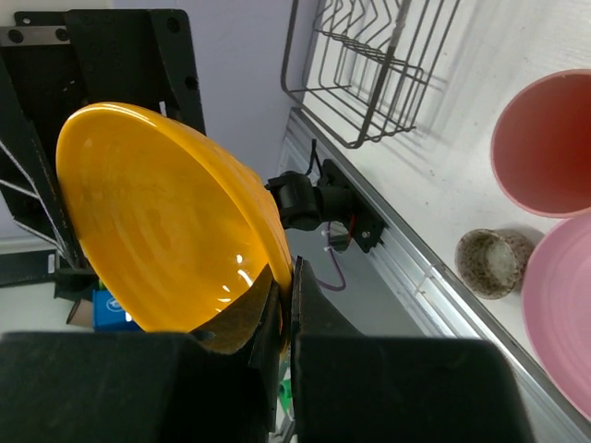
What distance is the bowl at (157,221) from the camera at (millimeters)?
184 millimeters
So how much further back is the spot at (214,137) than the spot at (100,125), then (millimeters)?
645 millimeters
The spot at (399,389) is less than 14 millimeters from camera, true?
No
Which of the spot at (147,280) and the spot at (479,60) is at the greater distance from the camera?
The spot at (479,60)
Can you tell me which is farther away, the spot at (85,125) or the spot at (276,130)?
The spot at (276,130)
